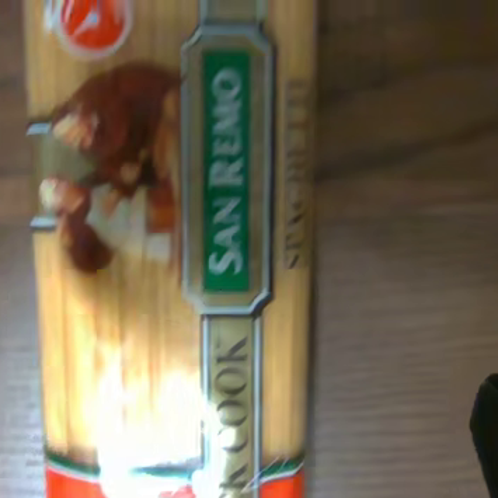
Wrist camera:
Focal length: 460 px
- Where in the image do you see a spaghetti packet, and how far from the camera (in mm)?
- x=156, y=281, 131 mm
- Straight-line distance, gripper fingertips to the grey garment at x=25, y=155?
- I can't tell, because I don't see any grey garment.
